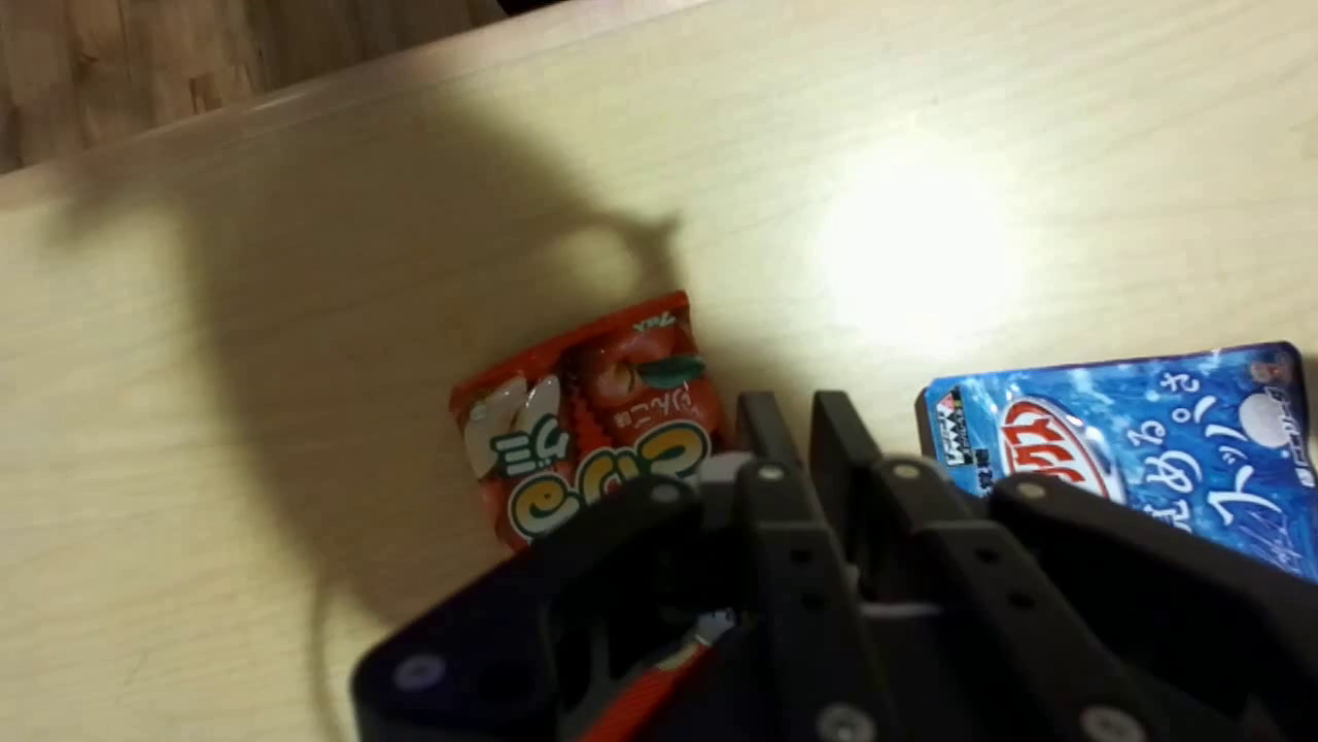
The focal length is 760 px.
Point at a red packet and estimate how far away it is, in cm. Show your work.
Pixel: (592, 413)
Edges: (474, 470), (705, 372)
Span in pixels = √((705 − 474)² + (470 − 372)²) = 251 px
Actual span ≈ 9.4 cm
Distance from the camera = focal length × actual span ÷ span in pixels = 760 × 9.4 ÷ 251 = 28.5 cm
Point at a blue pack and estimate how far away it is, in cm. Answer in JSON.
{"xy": [1174, 434], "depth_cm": 25.3}
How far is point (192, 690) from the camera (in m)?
0.315
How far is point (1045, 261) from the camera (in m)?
0.266
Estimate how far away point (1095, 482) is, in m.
0.256
